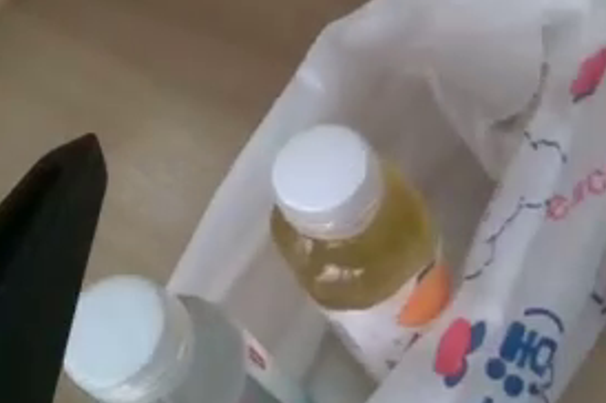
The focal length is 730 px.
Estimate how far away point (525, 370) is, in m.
0.319
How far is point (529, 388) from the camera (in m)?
0.318
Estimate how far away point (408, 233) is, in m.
0.284
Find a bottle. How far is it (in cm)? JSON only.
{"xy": [352, 220], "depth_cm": 26.3}
